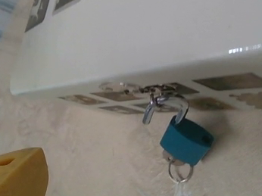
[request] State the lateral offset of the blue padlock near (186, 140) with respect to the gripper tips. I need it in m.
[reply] 0.013 m to the right
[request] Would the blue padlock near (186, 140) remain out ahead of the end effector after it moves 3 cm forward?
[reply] yes
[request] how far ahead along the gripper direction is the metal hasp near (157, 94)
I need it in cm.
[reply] 4.5 cm
